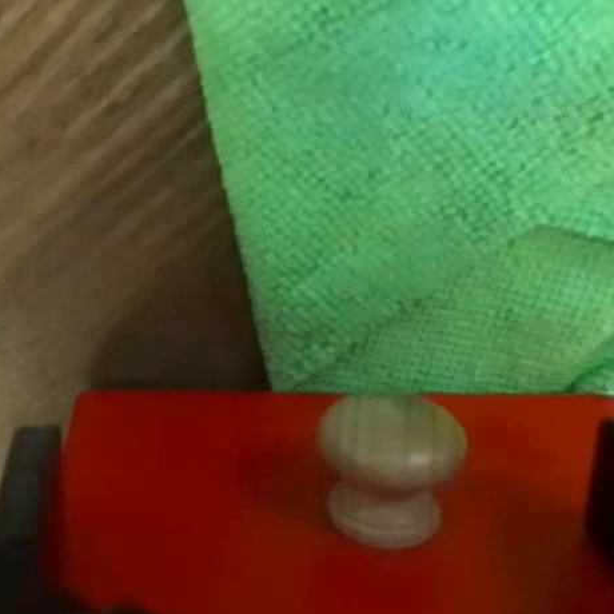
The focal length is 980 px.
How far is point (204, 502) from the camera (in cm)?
17.0
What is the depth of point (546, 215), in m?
0.186
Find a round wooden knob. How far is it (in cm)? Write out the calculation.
Pixel: (390, 458)
Edges: (392, 395), (392, 549)
Apparent size = 549 - 395 = 154 px
Physical size ≈ 2.6 cm
Depth = focal length * physical size / apparent size = 980 * 2.6 / 154 = 16.5 cm
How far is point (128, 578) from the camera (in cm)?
15.3
